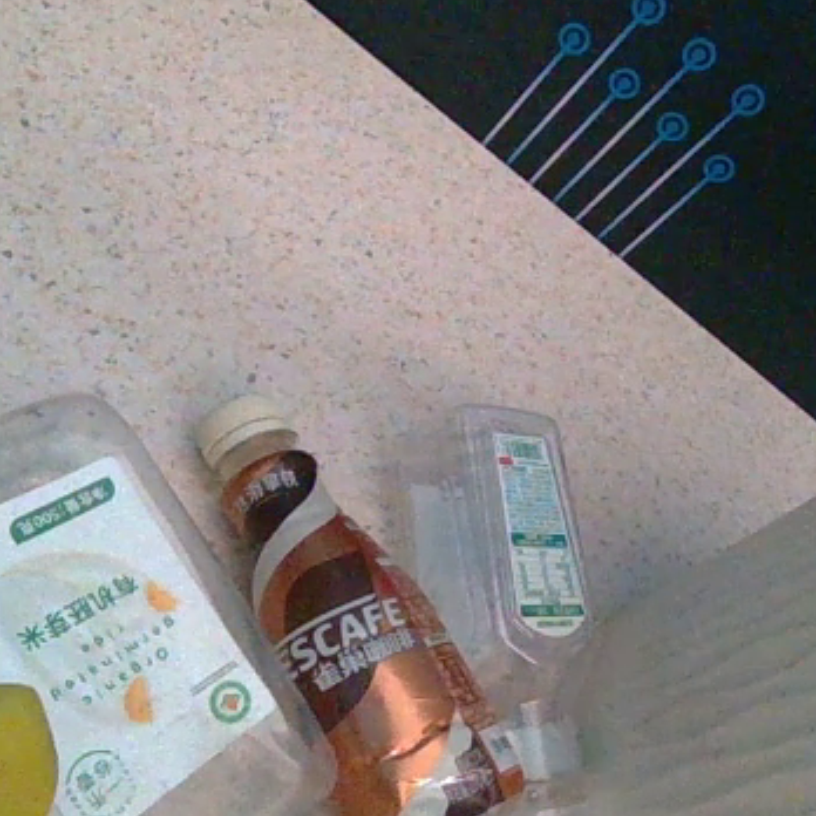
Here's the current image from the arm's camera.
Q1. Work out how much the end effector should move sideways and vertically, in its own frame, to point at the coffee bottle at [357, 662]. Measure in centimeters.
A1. Left: 4.2cm, down: 12.2cm.

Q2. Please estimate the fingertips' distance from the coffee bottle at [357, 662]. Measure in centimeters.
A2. Around 19.2cm.

